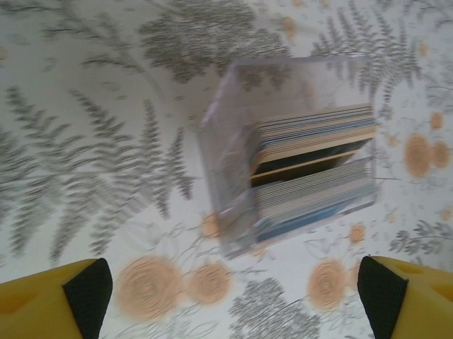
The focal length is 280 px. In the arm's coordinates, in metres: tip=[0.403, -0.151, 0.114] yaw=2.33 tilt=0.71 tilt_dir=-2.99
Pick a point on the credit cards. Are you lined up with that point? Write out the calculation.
Credit cards: at (315, 170)
Where the gripper would land if lowered straight down: (168, 237)
Gap right in the image ≈ 0.081 m
Gap up in the image ≈ 0.042 m
Image right, in the arm's axes = (cos(yaw), sin(yaw)) = (cos(2.33), sin(2.33)) = (-0.688, 0.725)
Image up, in the arm's axes = (-sin(yaw), cos(yaw)) = (-0.725, -0.688)
Move = gap right · image right + gap up · image up = 0.081 · (-0.688, 0.725) + 0.042 · (-0.725, -0.688) = (-0.086, 0.030) m
Target = tip + move = (0.403, -0.151) + (-0.086, 0.030) = (0.317, -0.121) m
Length of the move = √((-0.086)² + 0.030²) = 0.091 m
Lined up (within 0.02 m)? 0.091 ≥ 0.02, so no
